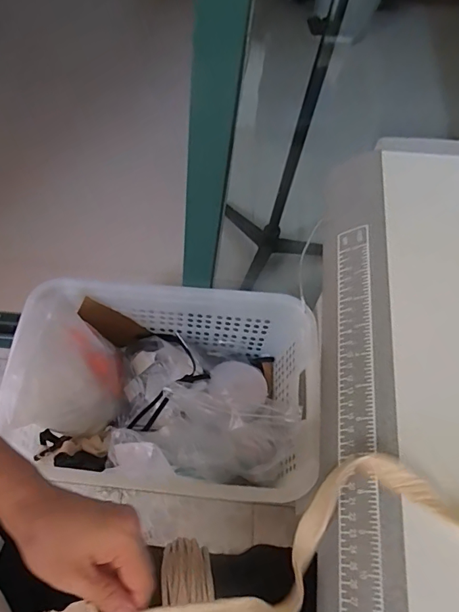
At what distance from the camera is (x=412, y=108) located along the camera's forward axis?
2.22 m

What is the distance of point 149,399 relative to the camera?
0.93 meters

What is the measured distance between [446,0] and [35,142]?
5.172ft

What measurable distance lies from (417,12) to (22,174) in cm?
156.8

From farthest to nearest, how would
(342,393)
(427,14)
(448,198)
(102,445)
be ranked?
(427,14)
(102,445)
(448,198)
(342,393)

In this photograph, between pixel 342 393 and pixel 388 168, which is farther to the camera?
pixel 388 168

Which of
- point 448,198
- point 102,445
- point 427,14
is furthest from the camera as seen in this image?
point 427,14

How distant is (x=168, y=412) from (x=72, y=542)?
2.181 feet

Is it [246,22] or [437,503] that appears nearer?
[437,503]

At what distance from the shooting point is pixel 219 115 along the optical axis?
2.079 ft

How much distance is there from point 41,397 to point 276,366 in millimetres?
529

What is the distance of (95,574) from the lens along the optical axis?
268 mm

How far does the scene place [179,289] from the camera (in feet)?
3.03

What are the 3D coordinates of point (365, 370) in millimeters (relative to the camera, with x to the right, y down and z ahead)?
(95, 52, 333)

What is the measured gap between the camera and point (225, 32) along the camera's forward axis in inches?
21.75

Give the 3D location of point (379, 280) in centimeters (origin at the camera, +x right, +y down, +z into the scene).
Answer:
(11.2, -1.3, 37.4)

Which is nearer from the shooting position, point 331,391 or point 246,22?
point 331,391

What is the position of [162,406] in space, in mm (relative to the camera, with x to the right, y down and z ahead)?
(-145, 223, 917)

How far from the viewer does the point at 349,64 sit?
2053 mm

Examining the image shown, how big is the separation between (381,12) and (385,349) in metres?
1.95

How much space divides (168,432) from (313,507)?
0.52 meters

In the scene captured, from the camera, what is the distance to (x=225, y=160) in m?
0.70

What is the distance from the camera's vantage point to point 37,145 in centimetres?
129.6
